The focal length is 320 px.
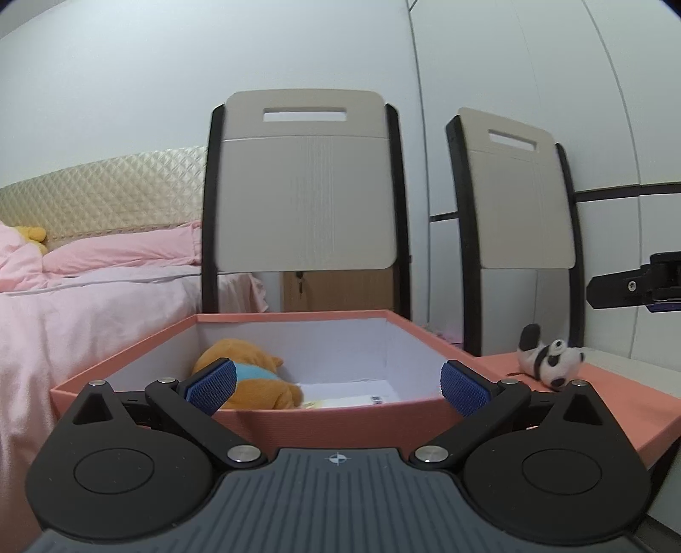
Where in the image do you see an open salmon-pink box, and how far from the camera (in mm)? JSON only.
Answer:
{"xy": [340, 419], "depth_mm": 142}

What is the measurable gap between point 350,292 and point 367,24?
1.48 metres

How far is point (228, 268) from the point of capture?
0.48 m

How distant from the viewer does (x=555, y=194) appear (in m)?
0.57

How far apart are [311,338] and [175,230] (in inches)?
25.20

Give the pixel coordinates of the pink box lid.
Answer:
[616,408]

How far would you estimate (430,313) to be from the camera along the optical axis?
4.809 ft

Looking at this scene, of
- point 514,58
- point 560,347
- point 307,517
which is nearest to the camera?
point 307,517

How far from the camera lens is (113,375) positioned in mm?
213

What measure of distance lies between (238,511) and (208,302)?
1.544ft

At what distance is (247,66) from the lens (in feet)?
4.00

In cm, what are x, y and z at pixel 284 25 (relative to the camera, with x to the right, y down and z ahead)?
(-27.2, -134.0, 123.0)

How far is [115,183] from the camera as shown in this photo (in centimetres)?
105.8

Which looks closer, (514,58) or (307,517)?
(307,517)

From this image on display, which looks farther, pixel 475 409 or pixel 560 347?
pixel 560 347

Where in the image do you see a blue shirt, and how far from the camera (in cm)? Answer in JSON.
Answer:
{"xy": [258, 379], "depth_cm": 30.5}

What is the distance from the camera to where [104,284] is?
347 mm

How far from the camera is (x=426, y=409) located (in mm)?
147

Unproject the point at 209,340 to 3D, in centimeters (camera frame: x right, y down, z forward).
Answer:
(-19.6, 8.5, 45.7)

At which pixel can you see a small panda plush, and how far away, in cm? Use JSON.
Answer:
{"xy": [550, 357], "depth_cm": 31.9}

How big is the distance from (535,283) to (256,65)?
147.5cm
